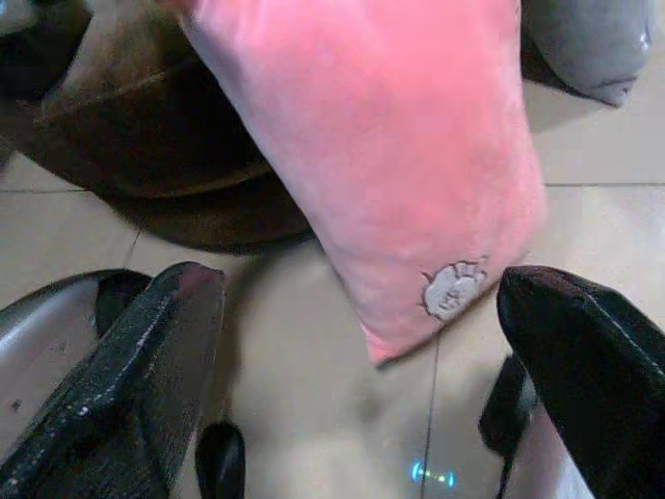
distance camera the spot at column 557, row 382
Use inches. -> ~3.2 in
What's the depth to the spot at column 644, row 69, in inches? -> ~23.3 in
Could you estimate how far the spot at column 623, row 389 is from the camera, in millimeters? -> ~64 mm
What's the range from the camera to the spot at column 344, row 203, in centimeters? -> ~32.3 cm
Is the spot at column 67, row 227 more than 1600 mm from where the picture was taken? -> no
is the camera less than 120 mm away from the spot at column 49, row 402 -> yes
